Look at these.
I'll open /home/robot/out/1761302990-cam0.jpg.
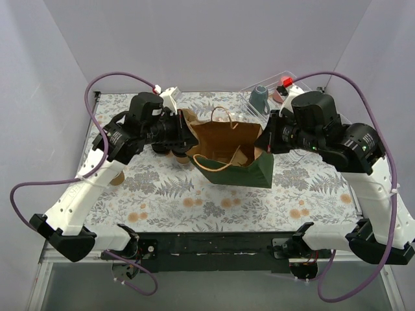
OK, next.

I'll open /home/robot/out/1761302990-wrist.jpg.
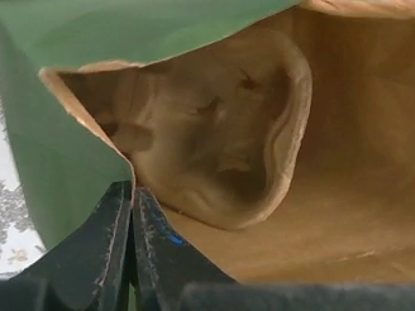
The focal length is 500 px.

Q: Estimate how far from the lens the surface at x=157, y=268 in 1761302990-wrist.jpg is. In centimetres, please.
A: around 8.4 centimeters
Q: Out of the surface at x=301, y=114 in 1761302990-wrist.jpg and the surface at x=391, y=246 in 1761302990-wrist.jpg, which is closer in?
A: the surface at x=391, y=246 in 1761302990-wrist.jpg
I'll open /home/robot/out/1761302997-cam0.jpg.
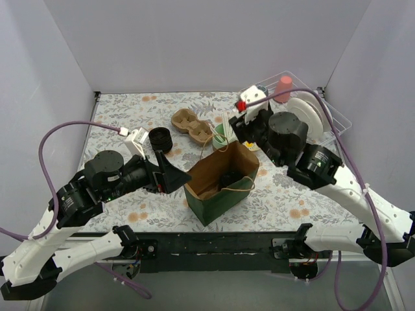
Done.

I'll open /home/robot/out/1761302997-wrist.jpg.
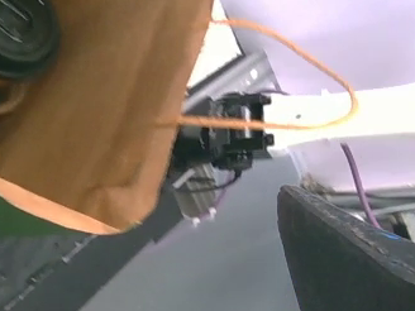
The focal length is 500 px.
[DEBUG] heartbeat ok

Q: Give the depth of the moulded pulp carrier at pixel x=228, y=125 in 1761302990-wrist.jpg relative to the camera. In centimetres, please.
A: around 33.3 centimeters
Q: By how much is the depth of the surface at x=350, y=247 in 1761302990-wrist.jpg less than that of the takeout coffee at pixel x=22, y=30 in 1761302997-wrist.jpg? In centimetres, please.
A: 9.4 centimeters
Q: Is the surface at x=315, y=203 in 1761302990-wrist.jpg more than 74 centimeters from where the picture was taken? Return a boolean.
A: false
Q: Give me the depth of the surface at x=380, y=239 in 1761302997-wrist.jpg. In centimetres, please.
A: around 10.5 centimeters
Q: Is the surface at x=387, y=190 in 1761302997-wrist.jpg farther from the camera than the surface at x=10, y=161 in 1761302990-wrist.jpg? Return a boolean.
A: true
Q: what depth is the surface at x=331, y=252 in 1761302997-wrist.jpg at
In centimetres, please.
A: around 11.6 centimeters
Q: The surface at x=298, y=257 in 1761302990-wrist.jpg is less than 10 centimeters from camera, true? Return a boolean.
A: false
